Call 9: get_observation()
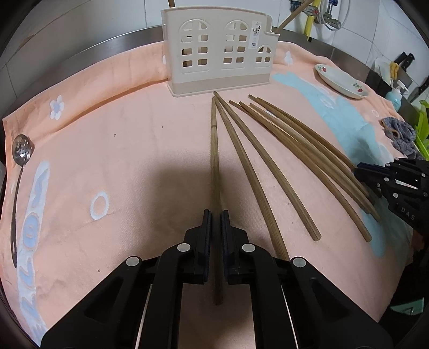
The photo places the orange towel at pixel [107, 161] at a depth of 15.7 centimetres.
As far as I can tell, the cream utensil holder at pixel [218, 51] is 19.2 centimetres from the camera.
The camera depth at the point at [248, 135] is 18.0 centimetres.
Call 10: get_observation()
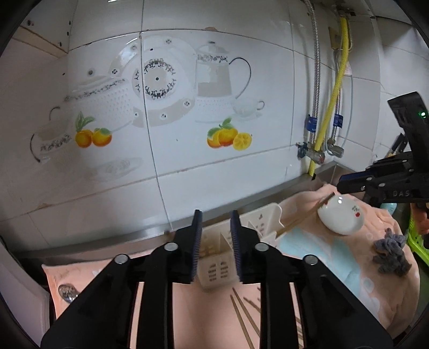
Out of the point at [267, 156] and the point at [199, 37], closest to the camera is the point at [199, 37].
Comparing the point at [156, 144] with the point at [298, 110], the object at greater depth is the point at [298, 110].
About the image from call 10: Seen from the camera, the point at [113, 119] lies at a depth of 20.6 centimetres.
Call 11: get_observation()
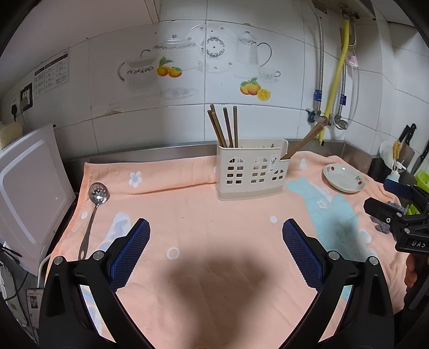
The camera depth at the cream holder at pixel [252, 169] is 38.7 centimetres.
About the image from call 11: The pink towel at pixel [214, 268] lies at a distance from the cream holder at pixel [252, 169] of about 23.7 centimetres.
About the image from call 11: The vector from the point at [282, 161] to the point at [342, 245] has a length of 26.1 centimetres.
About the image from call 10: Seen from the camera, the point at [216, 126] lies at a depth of 28.9 centimetres.
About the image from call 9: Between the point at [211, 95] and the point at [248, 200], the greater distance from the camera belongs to the point at [211, 95].
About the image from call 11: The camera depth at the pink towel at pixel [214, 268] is 25.4 centimetres.
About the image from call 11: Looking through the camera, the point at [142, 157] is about 42.3 centimetres away.
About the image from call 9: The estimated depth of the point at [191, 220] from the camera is 12.5 centimetres.
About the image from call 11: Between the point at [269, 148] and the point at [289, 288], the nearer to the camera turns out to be the point at [289, 288].
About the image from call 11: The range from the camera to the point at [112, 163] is 39.6 centimetres.
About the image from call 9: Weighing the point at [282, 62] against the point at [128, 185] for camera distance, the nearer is the point at [128, 185].
